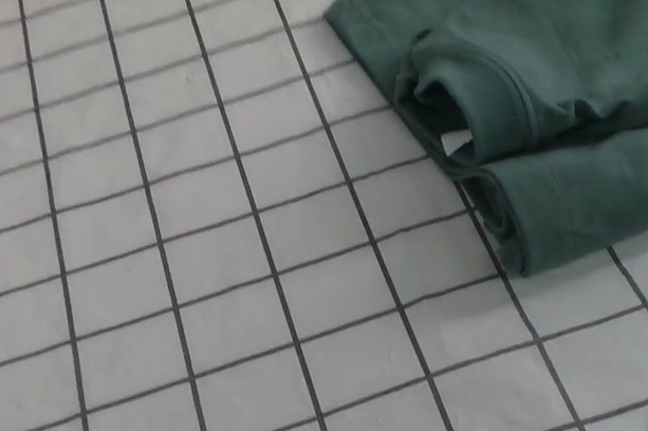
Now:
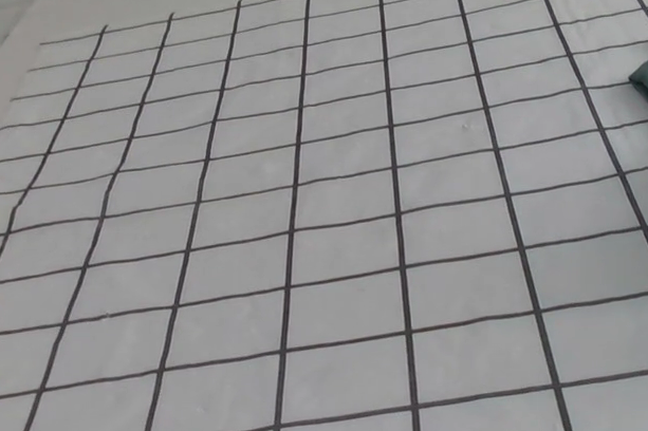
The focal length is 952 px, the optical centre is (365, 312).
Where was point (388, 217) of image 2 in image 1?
[138, 189]
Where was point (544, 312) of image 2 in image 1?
[280, 274]
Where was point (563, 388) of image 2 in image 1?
[302, 344]
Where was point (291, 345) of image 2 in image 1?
[79, 334]
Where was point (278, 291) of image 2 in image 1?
[55, 279]
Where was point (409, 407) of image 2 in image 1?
[187, 379]
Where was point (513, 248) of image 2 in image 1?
[248, 213]
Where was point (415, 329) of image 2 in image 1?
[181, 303]
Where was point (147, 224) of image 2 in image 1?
out of view
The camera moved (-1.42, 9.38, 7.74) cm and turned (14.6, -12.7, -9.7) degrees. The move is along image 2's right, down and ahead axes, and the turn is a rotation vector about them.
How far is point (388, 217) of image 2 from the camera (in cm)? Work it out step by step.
In image 1: (138, 189)
Lens distortion: small
Corrected for the turn = (138, 189) rotated by (-14.6, 12.7, 9.7) degrees = (356, 415)
Parallax in y = 415 − 217 = 198 px
Pixels from centre = 415 − 312 = 103 px
Depth = (focal length × move down − pixels from centre × move ahead) / parallax = (952 × 9.38 − 103 × 7.74) / 198 = (8929.76 − 797.22) / 198 = 8132.54 / 198 = 41.1 cm
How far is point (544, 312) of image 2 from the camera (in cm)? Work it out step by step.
In image 1: (280, 274)
Lens distortion: small
Corrected for the turn = (280, 274) rotated by (-14.6, 12.7, 9.7) degrees = (479, 524)
Parallax in y = 524 − 312 = 212 px
Pixels from centre = 524 − 312 = 212 px
Depth = (focal length × move down − pixels from centre × move ahead) / parallax = (952 × 9.38 − 212 × 7.74) / 212 = (8929.76 − 1640.88) / 212 = 7288.88 / 212 = 34.4 cm
